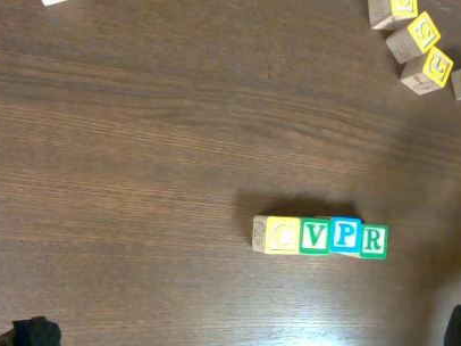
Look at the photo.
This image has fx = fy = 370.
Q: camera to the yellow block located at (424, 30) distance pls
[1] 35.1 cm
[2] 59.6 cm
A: 1
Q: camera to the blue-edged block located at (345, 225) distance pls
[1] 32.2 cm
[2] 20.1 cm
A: 1
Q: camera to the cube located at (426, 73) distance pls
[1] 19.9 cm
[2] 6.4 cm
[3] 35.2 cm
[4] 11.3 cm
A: 3
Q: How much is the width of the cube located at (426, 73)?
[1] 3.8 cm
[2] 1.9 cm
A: 1
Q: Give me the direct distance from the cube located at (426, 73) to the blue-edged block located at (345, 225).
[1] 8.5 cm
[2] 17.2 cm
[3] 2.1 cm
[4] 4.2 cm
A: 2
